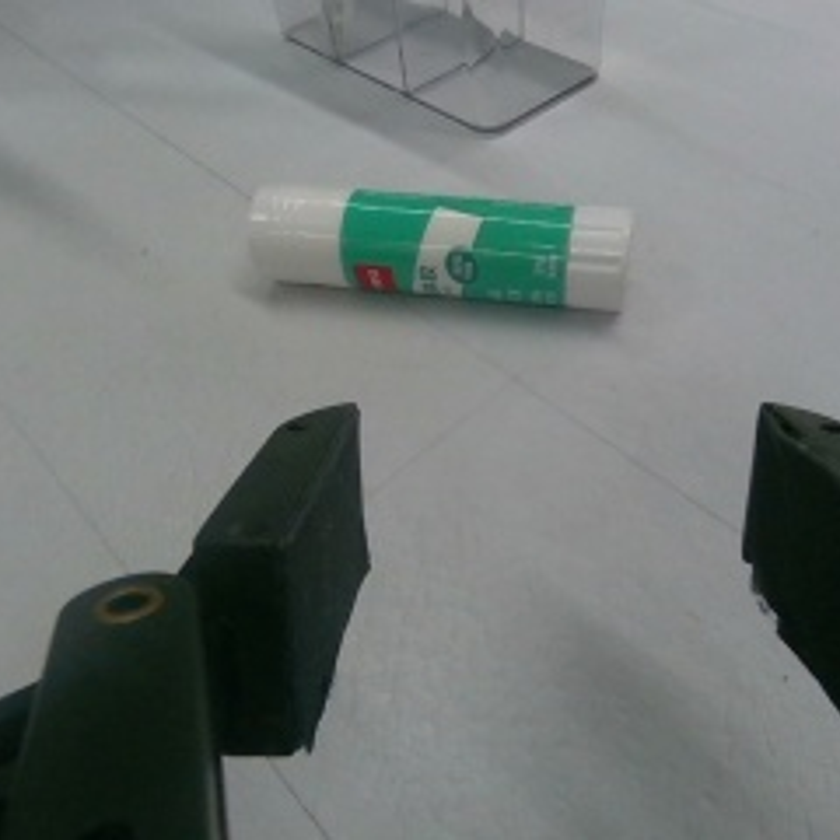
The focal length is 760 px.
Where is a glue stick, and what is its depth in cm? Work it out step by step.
Location: (477, 250)
Edge pixels: (249, 232), (626, 260)
Size in pixels = sqrt((626 - 249)**2 + (260 - 232)**2) = 378 px
True size ~ 9.5 cm
Depth = focal length * true size / size in pixels = 760 * 9.5 / 378 = 19.1 cm
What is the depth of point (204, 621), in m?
0.071
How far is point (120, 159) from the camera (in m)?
0.257
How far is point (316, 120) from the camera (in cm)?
26.5
